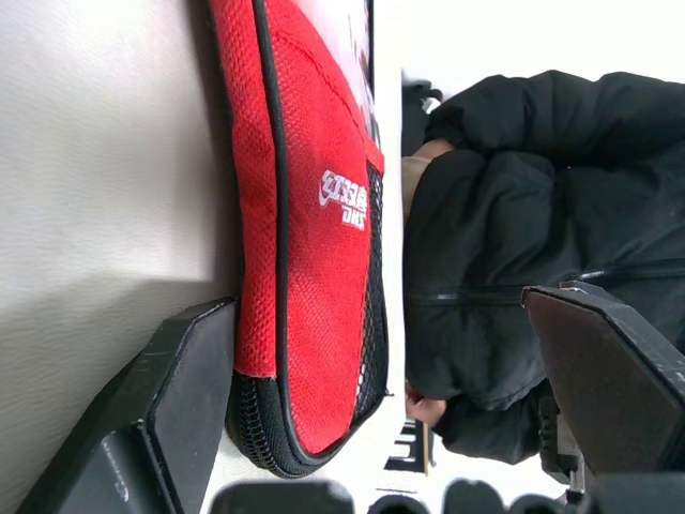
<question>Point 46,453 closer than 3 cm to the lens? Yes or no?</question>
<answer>No</answer>
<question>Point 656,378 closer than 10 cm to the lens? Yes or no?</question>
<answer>Yes</answer>
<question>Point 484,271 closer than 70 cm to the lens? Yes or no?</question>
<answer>Yes</answer>
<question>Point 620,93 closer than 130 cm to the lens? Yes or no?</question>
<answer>Yes</answer>
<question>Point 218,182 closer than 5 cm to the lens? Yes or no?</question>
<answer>No</answer>
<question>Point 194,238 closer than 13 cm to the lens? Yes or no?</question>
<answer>Yes</answer>
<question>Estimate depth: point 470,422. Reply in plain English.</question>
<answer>The scene depth at point 470,422 is 72.3 cm.</answer>
